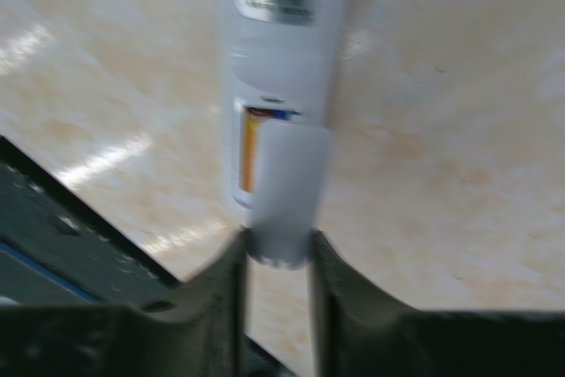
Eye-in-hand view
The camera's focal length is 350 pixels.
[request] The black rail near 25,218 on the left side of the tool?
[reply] Yes
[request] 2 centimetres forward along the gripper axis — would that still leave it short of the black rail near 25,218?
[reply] Yes
